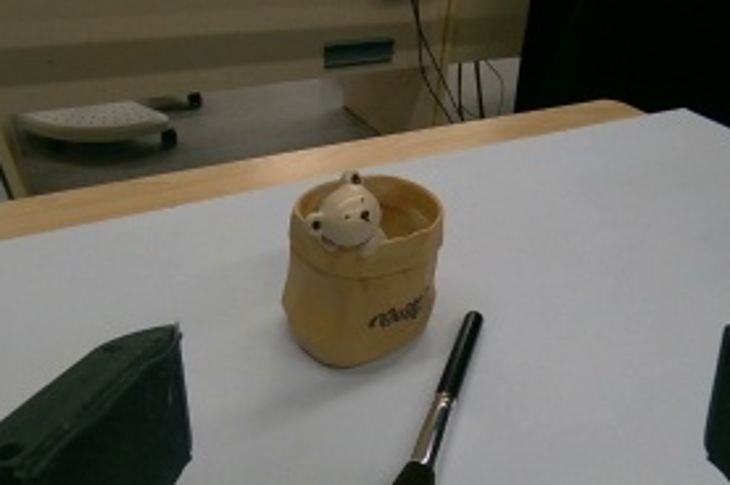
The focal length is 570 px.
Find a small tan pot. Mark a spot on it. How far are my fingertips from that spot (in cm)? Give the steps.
Where the fingertips would meet: at (437, 353), depth ≈ 11.4 cm
Small tan pot: at (357, 296), depth ≈ 27.8 cm
Forward = object depth − fingertip depth = 27.8 − 11.4 = 16.4 cm
Right of the fingertips ≈ -2.5 cm
Down from the fingertips ≈ -1.7 cm
Distance = √(forward² + right² + down²) = √(16.4² + (-2.5)² + (-1.7)²) = 16.7 cm
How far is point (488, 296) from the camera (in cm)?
36.8
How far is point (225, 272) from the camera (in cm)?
36.7
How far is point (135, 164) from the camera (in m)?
1.756
